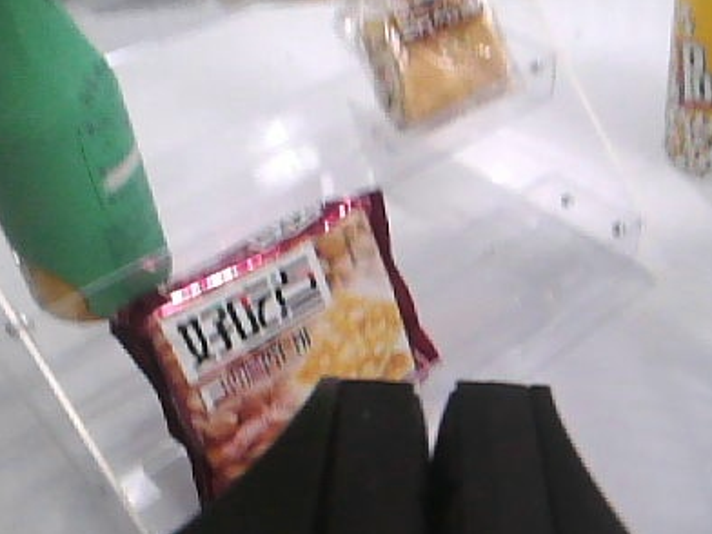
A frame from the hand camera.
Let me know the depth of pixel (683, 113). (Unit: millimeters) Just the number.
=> 610
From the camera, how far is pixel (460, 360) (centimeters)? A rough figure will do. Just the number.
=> 52
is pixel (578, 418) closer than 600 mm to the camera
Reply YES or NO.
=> YES
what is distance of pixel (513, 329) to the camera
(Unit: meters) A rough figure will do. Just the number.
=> 0.54
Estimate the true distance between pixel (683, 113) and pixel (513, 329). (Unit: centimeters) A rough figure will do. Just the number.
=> 21
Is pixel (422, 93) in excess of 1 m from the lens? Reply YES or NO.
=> NO
